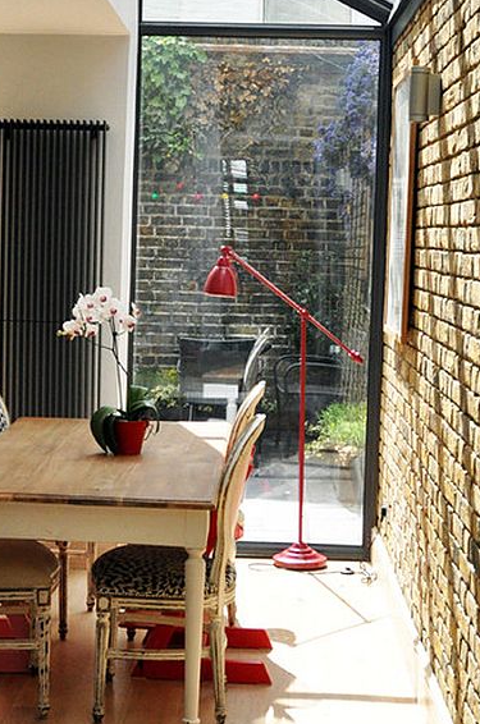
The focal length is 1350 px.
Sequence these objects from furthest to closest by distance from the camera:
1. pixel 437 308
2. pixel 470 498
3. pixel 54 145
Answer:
pixel 54 145 → pixel 437 308 → pixel 470 498

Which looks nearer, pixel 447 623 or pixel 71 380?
pixel 447 623

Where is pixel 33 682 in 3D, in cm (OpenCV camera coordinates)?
(-73, 113, 477)

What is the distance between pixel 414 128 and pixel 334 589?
2240mm

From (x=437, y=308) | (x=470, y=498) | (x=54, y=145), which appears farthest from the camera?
(x=54, y=145)

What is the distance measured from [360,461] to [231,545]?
223cm

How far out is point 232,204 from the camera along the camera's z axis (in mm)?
6610

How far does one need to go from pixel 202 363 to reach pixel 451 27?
2.76 m

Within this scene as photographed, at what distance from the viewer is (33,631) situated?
14.5ft

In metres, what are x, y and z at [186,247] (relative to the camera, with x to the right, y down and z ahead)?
(-0.27, -0.57, 6.66)

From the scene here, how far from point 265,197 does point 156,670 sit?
259cm

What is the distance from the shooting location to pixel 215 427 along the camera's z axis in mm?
6191

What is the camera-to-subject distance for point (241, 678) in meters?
4.86

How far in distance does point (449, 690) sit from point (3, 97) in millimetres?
3536

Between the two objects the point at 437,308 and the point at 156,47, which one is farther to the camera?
the point at 156,47

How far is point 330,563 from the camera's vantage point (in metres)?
6.61

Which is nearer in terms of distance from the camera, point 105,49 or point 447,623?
point 447,623

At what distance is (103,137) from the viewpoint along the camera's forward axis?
6203 mm

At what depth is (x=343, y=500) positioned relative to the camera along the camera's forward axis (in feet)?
22.0

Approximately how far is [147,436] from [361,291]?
5.09ft

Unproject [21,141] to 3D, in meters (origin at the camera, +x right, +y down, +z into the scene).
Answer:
(-1.01, -1.02, 6.19)

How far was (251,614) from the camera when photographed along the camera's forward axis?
5.69 metres

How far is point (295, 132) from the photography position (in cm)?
657
